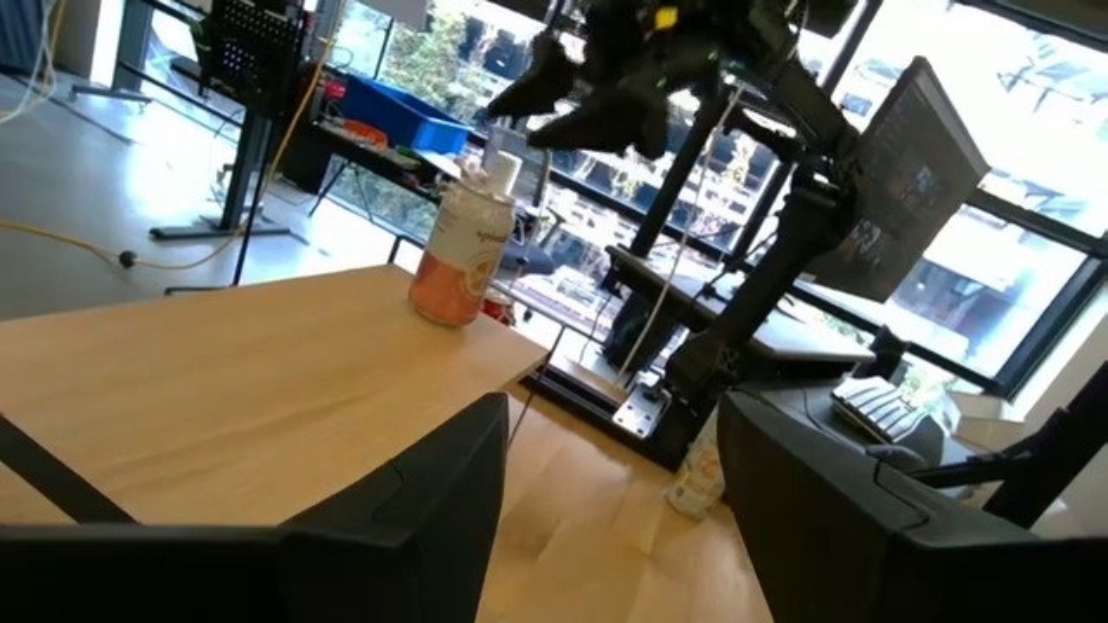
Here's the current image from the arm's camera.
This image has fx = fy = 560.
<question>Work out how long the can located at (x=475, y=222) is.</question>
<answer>about 12.1 cm</answer>
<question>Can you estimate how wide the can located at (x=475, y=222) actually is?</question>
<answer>about 6.4 cm</answer>
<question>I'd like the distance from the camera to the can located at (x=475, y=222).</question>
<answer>about 46.4 cm</answer>
